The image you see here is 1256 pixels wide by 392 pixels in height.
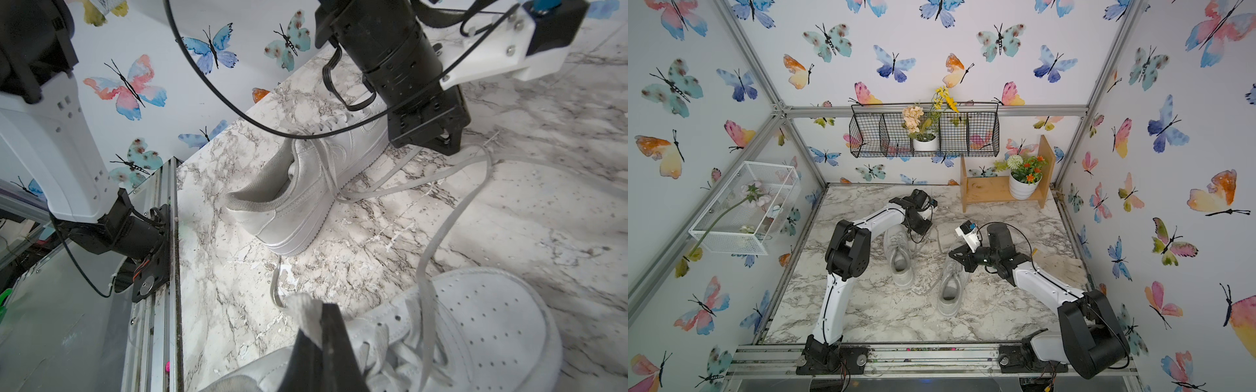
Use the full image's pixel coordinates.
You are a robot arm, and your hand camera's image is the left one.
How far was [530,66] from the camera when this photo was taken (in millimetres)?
173

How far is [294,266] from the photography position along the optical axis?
0.952 ft

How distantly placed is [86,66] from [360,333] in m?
0.713

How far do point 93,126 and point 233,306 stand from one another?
56.9 centimetres

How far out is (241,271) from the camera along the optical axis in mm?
323

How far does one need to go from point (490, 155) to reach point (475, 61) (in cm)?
12.4

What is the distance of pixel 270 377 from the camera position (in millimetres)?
131

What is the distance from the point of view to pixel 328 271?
266 millimetres

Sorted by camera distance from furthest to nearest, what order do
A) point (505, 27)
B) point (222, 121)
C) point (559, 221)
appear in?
point (222, 121)
point (559, 221)
point (505, 27)

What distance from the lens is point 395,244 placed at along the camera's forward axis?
249 millimetres

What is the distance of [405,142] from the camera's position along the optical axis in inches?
8.20

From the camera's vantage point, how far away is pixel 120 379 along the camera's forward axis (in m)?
0.306

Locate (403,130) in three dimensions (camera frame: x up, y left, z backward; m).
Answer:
(0.055, -0.083, -0.206)

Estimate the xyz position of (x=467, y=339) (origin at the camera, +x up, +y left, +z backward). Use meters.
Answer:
(-0.085, -0.095, -0.138)

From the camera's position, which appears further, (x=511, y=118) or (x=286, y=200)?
(x=511, y=118)

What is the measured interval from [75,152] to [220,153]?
290 mm

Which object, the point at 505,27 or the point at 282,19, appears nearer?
the point at 505,27
